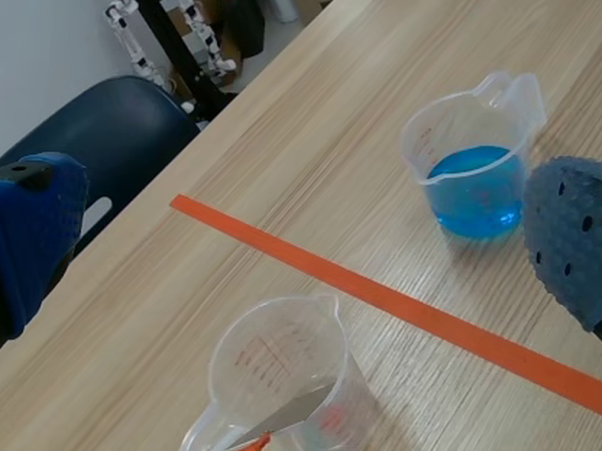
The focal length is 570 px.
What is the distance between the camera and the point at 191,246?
0.590m

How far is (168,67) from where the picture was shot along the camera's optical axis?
212.6 centimetres

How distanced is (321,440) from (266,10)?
2479 mm

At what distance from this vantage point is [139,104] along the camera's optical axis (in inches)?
31.18

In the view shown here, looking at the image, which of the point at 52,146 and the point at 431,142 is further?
the point at 52,146

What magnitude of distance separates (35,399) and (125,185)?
362 millimetres

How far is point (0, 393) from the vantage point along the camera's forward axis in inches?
21.66

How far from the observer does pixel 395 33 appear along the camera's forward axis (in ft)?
2.332

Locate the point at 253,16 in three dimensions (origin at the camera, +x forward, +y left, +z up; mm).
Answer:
(2365, 200, 893)

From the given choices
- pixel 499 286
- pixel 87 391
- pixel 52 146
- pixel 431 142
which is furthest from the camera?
pixel 52 146

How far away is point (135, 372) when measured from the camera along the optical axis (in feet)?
1.657

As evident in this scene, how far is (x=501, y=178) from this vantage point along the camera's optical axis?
1.353 ft

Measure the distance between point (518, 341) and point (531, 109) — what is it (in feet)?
0.572

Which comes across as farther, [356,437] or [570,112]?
[570,112]

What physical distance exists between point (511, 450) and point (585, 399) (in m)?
0.054

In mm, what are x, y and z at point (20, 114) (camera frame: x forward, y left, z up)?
(1399, 725, 286)

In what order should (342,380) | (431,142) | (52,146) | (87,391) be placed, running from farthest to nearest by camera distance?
(52,146) → (87,391) → (431,142) → (342,380)

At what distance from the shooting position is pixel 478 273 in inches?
17.44

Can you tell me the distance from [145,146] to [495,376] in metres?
0.581

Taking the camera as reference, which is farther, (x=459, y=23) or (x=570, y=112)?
(x=459, y=23)

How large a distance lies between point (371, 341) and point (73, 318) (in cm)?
32.6

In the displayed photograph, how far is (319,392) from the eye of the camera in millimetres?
410

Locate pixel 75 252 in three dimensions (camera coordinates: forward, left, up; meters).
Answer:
(0.768, 0.312, -0.037)
